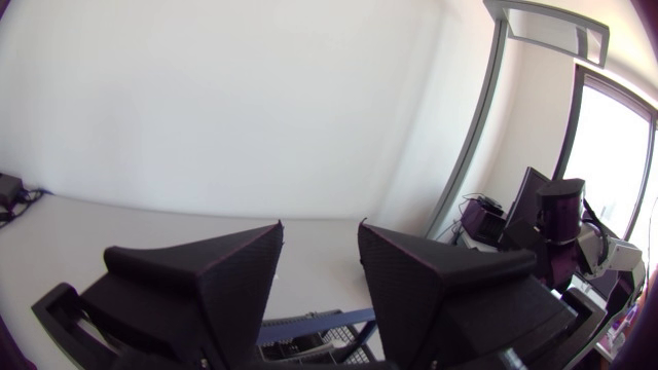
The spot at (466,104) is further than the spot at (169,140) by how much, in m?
Roughly 0.602 meters.
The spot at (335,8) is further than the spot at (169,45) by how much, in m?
Roughly 0.167 meters.
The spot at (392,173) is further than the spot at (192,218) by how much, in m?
Roughly 0.393 meters.
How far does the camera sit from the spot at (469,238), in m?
Roughly 1.163 meters.
